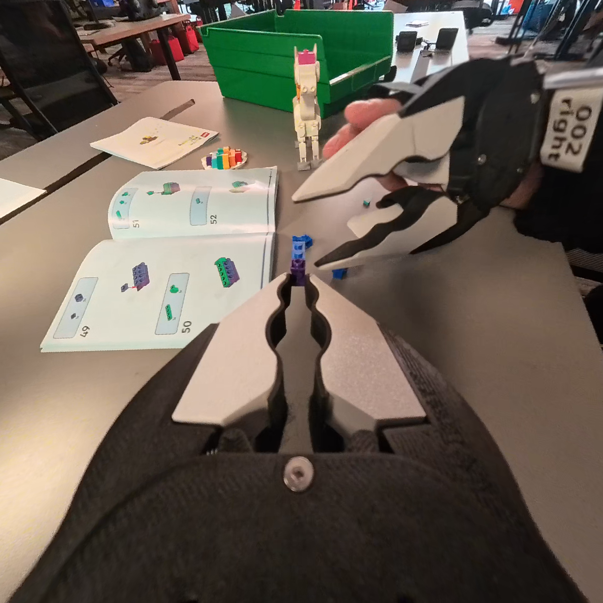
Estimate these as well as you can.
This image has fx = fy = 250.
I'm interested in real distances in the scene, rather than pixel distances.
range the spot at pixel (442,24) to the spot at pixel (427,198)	2299 mm
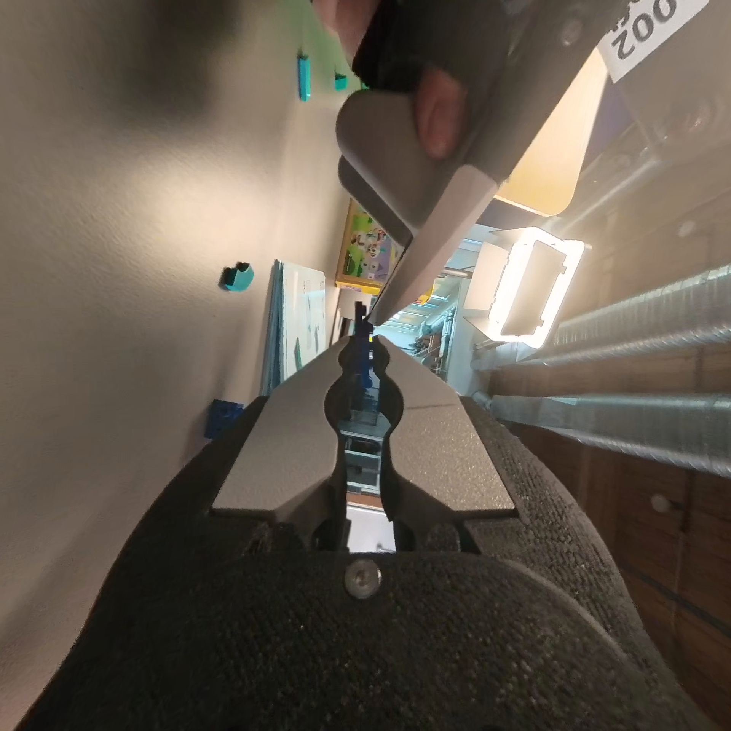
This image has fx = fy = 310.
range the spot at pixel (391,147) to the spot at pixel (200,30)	59 mm
